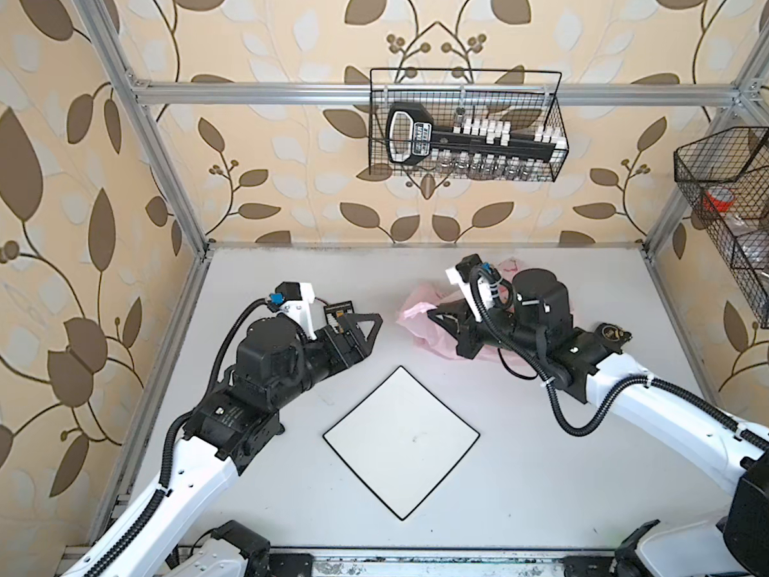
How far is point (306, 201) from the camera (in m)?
1.16
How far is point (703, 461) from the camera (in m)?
0.47
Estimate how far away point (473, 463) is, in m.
0.88
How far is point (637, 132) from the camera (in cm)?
101.6
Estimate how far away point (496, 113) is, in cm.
95.7
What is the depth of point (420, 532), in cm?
81.0
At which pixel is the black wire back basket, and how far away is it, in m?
(432, 125), 0.840 m
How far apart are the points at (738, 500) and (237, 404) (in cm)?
51.3
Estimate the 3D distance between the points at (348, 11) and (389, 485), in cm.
84.2
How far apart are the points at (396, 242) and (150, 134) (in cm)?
61.6
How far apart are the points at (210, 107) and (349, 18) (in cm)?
34.6
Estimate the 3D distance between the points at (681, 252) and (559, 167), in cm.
51.2
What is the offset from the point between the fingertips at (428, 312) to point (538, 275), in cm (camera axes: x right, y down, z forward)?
13.7, -5.4, -14.5
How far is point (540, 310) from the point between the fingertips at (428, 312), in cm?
21.5
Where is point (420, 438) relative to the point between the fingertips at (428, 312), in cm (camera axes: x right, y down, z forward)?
-0.6, 24.5, 12.5
